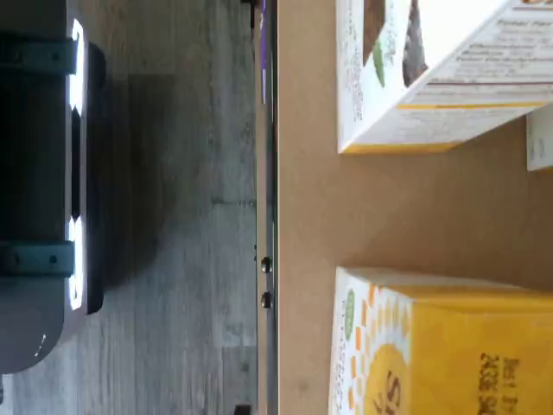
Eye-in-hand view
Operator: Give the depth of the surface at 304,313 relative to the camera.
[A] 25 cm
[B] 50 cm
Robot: [A]
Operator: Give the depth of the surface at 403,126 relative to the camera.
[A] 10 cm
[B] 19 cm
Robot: [B]
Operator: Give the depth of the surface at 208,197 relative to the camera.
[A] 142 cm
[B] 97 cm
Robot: [B]
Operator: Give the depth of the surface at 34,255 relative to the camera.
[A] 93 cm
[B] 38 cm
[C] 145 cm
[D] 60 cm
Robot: [D]
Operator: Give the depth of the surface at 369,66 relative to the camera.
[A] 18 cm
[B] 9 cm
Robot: [A]
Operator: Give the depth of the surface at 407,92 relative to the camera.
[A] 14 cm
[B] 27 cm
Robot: [A]
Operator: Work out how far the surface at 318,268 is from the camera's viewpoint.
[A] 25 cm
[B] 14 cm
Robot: [A]
